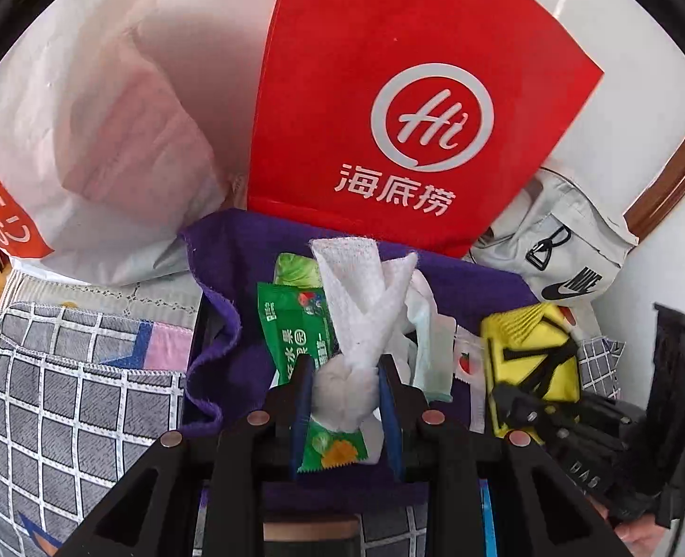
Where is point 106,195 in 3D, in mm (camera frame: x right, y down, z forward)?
(-121, -44, 107)

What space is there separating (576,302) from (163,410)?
1.751ft

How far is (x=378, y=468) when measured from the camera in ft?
0.568

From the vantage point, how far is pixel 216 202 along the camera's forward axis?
0.695ft

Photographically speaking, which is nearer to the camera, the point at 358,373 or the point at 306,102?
the point at 358,373

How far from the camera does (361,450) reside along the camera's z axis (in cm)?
15.1

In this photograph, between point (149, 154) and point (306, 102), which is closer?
point (149, 154)

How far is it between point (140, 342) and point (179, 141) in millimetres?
145

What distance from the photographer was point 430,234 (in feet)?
0.838

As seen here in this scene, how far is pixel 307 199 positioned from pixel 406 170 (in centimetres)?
8.0

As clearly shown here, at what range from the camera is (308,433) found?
5.77 inches

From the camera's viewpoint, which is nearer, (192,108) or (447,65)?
(447,65)

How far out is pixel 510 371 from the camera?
175 mm

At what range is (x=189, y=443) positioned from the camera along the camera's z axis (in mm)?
64

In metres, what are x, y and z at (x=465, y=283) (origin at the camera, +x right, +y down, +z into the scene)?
(0.129, 0.005, 0.287)

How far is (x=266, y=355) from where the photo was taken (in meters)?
0.198

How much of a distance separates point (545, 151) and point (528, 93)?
0.192 feet
